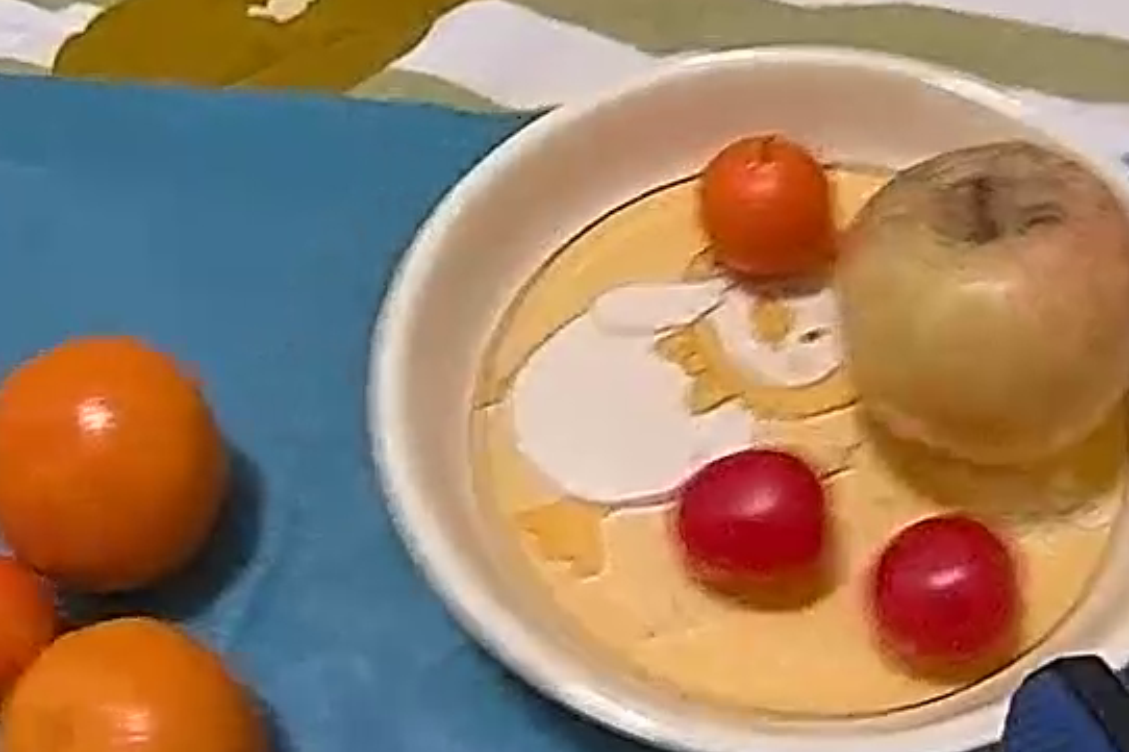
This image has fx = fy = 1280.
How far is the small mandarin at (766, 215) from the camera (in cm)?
32.8
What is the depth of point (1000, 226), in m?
0.25
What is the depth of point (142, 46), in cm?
77.9
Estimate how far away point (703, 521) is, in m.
0.27
